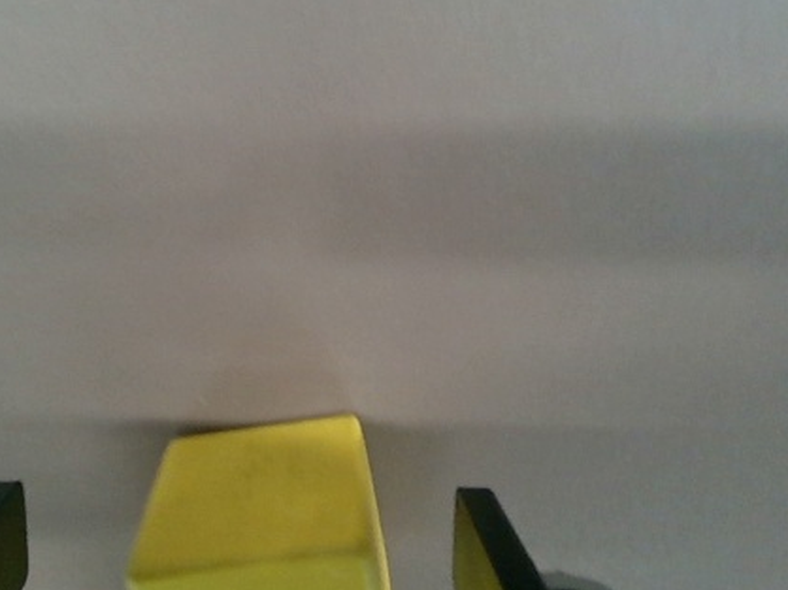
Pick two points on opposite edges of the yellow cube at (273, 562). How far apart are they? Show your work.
Actual size ~ 5.1 cm
Edges: (126, 580), (385, 550)
Apparent size = sqrt((385 - 126)**2 + (580 - 550)**2) = 261 px
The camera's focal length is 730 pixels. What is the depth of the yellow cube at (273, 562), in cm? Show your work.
Depth = focal length * actual size / apparent size = 730 * 5.1 / 261 = 14.3 cm
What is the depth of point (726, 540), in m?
0.19
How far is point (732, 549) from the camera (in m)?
0.19
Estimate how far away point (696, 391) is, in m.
0.18
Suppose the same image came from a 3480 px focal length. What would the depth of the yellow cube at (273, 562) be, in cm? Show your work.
Depth = focal length * actual size / apparent size = 3480 * 5.1 / 261 = 68.0 cm
